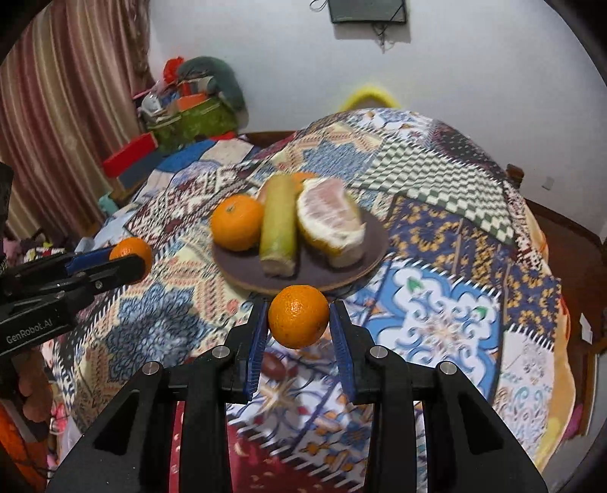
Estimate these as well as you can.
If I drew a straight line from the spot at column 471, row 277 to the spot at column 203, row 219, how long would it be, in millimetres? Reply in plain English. The spot at column 471, row 277 and the spot at column 203, row 219 sit about 338 millimeters from each other.
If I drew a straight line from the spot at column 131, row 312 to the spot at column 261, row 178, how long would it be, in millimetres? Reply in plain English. The spot at column 131, row 312 and the spot at column 261, row 178 sit about 291 millimeters from each other.
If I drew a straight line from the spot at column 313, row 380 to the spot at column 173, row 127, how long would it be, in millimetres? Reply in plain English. The spot at column 313, row 380 and the spot at column 173, row 127 sit about 1641 millimeters from each other.
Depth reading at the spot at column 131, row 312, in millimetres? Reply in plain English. The depth at the spot at column 131, row 312 is 213 millimeters.
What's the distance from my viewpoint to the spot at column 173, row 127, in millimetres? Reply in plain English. From where the picture was taken, the spot at column 173, row 127 is about 1242 millimeters away.
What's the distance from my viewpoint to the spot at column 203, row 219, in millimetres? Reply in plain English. The estimated depth of the spot at column 203, row 219 from the camera is 307 millimeters.
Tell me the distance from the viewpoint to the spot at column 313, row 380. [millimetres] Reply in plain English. The camera's distance to the spot at column 313, row 380 comes out to 155 millimeters.
